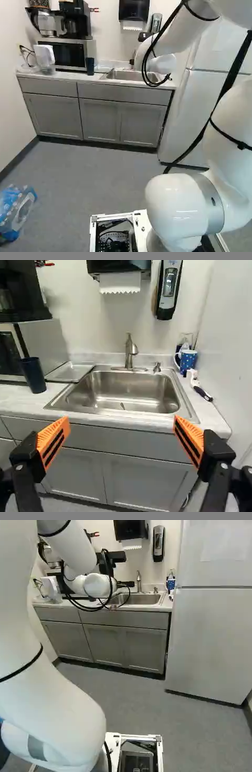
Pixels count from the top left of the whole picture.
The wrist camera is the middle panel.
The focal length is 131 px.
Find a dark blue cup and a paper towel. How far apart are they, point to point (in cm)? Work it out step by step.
Dark blue cup: pixel (33, 375), depth ≈ 61.0 cm
Paper towel: pixel (120, 282), depth ≈ 62.1 cm
Offset across the image ≈ 60.6 cm
Depth offset = 62.1 − 61.0 = 1.1 cm
Total distance = √(offset across the image² + depth offset²) = √(60.6² + 1.1²) = 60.6 cm
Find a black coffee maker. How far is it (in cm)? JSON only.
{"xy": [10, 287], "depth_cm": 62.5}
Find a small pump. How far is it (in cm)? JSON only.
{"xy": [157, 367], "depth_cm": 87.2}
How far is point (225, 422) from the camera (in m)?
0.467
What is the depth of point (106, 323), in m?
0.902
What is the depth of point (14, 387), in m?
0.720
